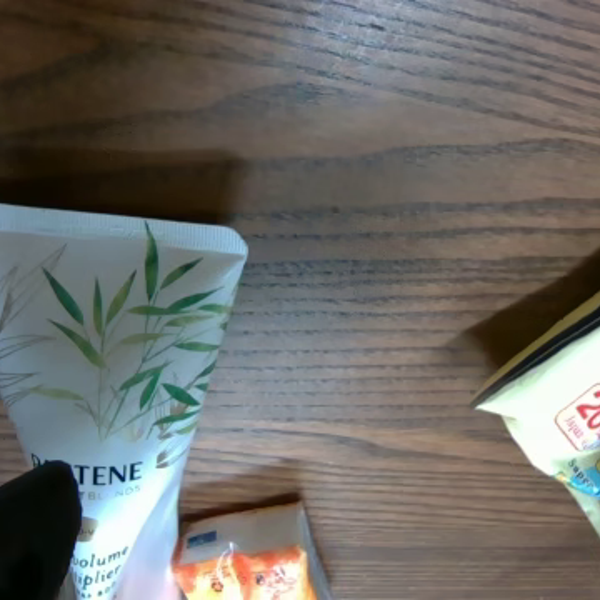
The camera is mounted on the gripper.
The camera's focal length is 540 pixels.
A hand reaching in from which edge of the photo is more likely to knock the white Pantene tube, left or right? Format: JSON

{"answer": "left"}

Viewed upside down, would the white Pantene tube look higher in the photo than the small orange packet located at [244, 559]? Format: JSON

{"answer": "no"}

Which arrow key, left or right, moves a cursor on this image from the small orange packet located at [244, 559] toward the white Pantene tube? Format: JSON

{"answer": "left"}

In a NumPy image array indexed as img[row, col] with row 0 at the top, is the row index of the white Pantene tube smaller than that of the small orange packet located at [244, 559]? Format: JSON

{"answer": "yes"}

